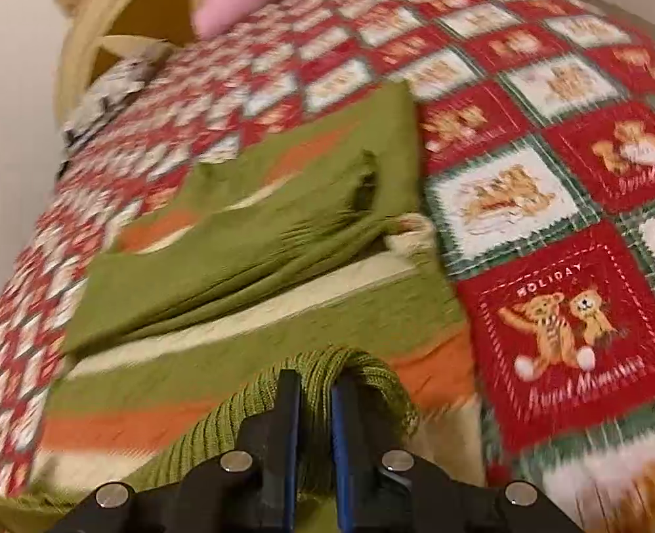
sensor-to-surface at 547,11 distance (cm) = 35.6
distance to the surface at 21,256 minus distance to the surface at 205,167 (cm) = 59.1
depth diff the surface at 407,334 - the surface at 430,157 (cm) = -8.8
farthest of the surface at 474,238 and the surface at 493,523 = surface at 474,238
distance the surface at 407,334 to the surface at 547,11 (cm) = 43.2
